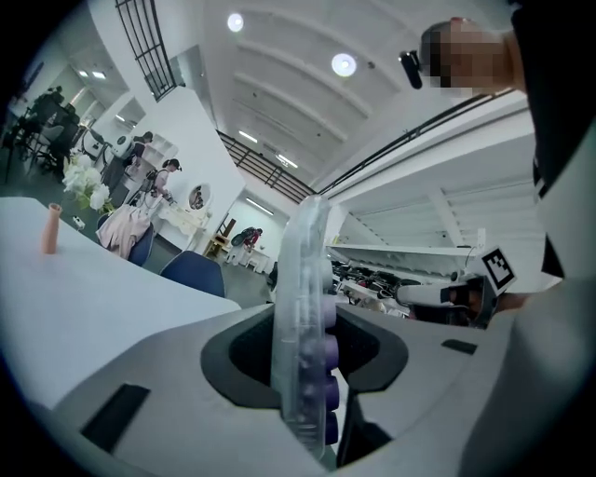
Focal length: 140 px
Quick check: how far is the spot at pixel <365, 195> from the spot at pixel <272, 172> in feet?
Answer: About 12.1 feet.
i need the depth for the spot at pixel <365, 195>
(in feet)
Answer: About 6.1 feet.
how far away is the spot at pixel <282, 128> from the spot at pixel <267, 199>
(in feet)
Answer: About 13.0 feet.
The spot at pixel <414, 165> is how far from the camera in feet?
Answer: About 3.6 feet.
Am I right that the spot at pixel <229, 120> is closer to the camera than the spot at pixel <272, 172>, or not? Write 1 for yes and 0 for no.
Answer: 0
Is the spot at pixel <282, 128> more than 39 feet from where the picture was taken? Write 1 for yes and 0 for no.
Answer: 0
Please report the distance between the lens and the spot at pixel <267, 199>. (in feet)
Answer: About 14.5 feet.
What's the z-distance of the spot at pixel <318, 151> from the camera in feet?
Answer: About 19.7 feet.
